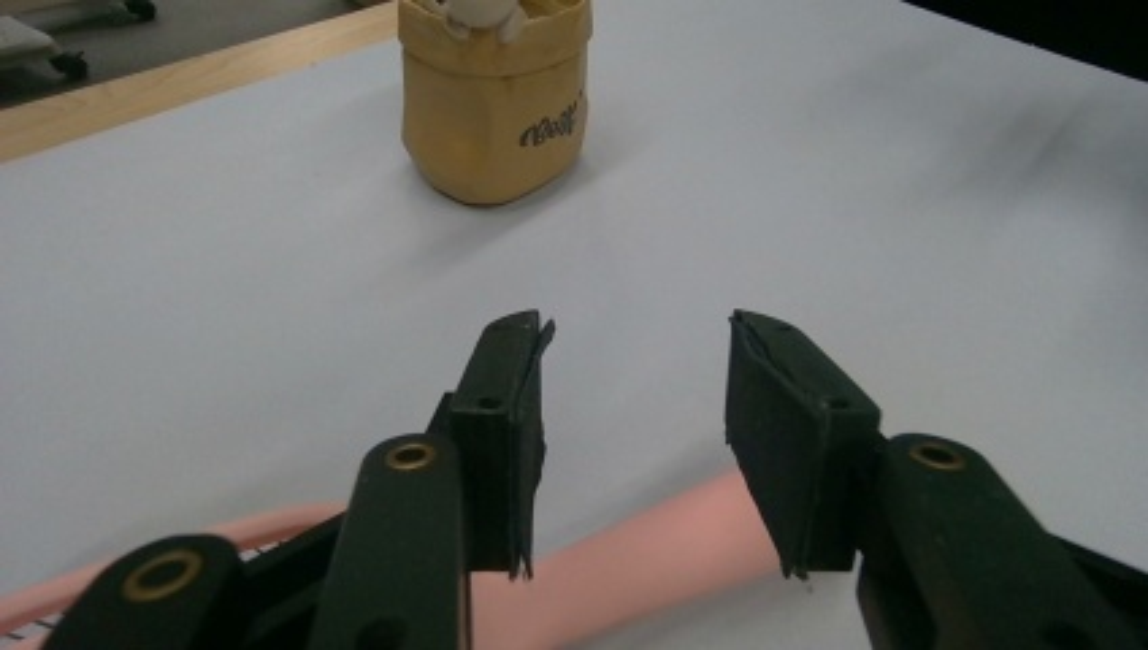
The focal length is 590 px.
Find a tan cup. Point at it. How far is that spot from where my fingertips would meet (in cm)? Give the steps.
Where the fingertips would meet: at (624, 364), depth ≈ 11.4 cm
Tan cup: at (496, 109), depth ≈ 23.0 cm
Forward = object depth - fingertip depth = 23.0 - 11.4 = 11.6 cm
Right of the fingertips ≈ -4.0 cm
Down from the fingertips ≈ -9.2 cm
Total distance = √(forward² + right² + down²) = √(11.6² + (-4.0)² + (-9.2)²) = 15.3 cm
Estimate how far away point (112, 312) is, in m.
0.214
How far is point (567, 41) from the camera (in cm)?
23.0
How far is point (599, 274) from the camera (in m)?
0.241
